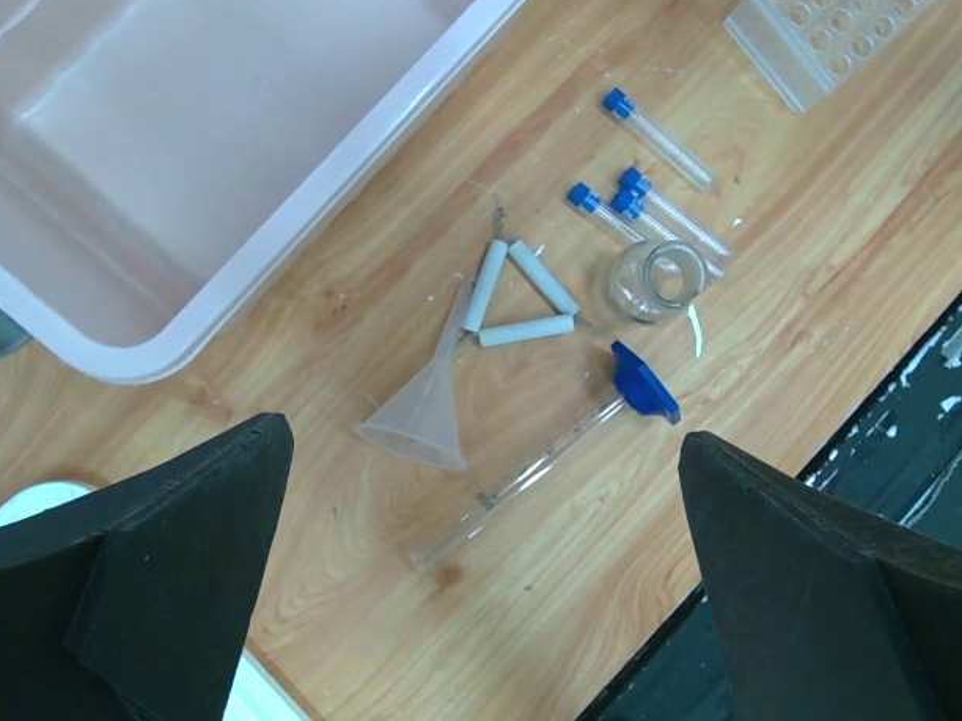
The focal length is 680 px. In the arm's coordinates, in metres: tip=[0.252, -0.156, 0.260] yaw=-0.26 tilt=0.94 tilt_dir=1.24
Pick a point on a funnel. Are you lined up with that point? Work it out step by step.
Funnel: at (411, 429)
Spot straight below the gripper: (448, 411)
Gap right in the image: about -0.020 m
Gap up in the image: about -0.010 m
Image right, in the arm's axes = (cos(yaw), sin(yaw)) = (cos(-0.26), sin(-0.26)) = (0.966, -0.257)
Image up, in the arm's axes = (-sin(yaw), cos(yaw)) = (0.257, 0.966)
Move = gap right * image right + gap up * image up = -0.020 * (0.966, -0.257) + (-0.010) * (0.257, 0.966) = (-0.022, -0.005) m
Target = tip + move = (0.252, -0.156) + (-0.022, -0.005) = (0.230, -0.161) m
Length of the move = sqrt((-0.022)^2 + (-0.005)^2) = 0.023 m
Lined up (within 0.02 m)? 0.023 >= 0.02, so no
